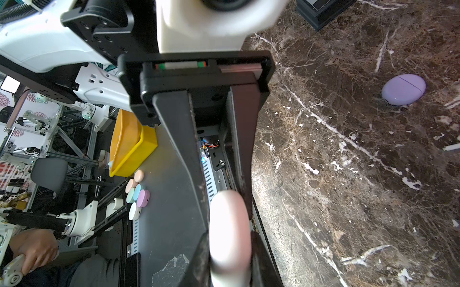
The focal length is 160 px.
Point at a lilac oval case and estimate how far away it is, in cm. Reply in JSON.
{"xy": [403, 89], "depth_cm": 26.2}
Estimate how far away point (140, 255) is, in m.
0.539
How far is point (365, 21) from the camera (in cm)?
34.6
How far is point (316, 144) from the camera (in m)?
0.332
